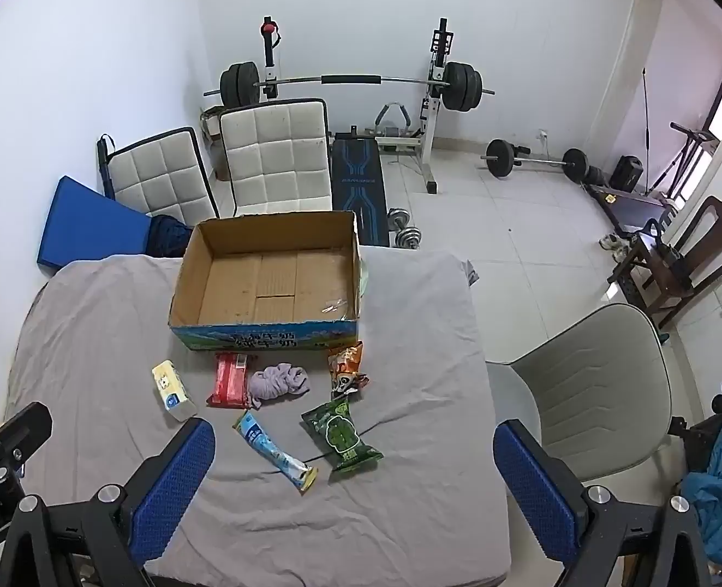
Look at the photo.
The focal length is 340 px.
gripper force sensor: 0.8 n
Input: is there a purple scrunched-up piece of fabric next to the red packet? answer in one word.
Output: yes
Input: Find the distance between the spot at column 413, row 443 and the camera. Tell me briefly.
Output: The camera is 51.0cm from the spot at column 413, row 443.
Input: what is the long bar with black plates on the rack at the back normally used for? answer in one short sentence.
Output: it's used for lifting weights to build strength.
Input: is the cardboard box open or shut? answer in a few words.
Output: open at the top
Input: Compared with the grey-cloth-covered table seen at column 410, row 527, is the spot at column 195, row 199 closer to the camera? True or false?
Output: False.
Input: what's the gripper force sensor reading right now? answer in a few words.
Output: 0.8 n
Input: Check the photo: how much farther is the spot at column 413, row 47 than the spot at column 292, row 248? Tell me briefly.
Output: About 94.3cm.
